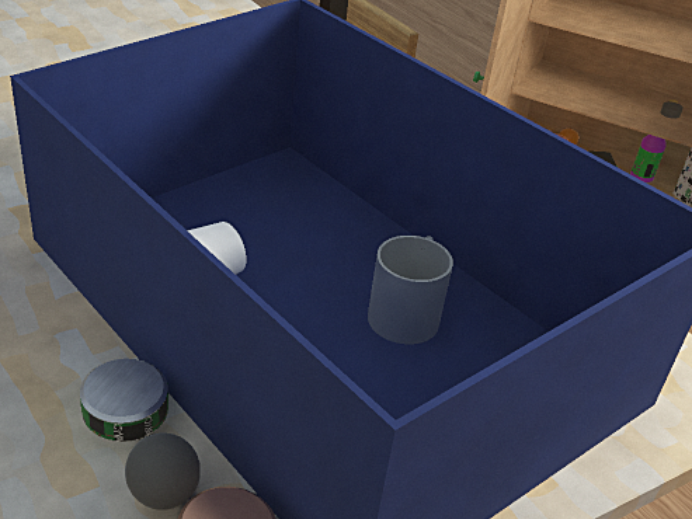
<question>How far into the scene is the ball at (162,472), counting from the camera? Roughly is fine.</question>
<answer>76 cm.</answer>
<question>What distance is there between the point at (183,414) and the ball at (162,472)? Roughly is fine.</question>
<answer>13 cm.</answer>
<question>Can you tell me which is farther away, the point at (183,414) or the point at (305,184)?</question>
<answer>The point at (305,184).</answer>
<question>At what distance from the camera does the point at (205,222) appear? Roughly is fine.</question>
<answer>113 cm.</answer>
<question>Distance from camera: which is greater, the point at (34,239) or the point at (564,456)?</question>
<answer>The point at (34,239).</answer>
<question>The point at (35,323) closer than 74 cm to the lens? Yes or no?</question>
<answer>No.</answer>
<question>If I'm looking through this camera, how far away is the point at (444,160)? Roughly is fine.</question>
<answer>107 cm.</answer>
